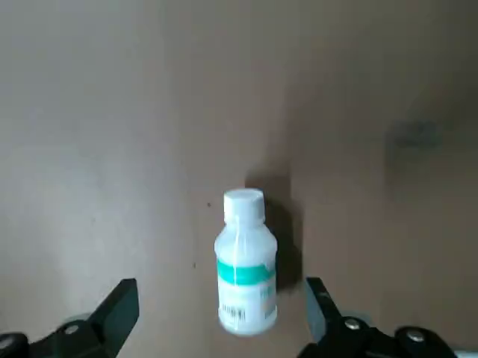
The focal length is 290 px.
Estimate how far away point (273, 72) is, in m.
0.204
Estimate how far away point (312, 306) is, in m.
0.123
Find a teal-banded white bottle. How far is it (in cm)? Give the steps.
Position in the image: (244, 245)
Endpoints: (217, 262), (275, 262)
Span in pixels = 275 − 217 = 58 px
Real span ≈ 4.0 cm
Depth = focal length × real span ÷ span in pixels = 290 × 4.0 ÷ 58 = 20.0 cm
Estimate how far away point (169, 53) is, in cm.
20.8
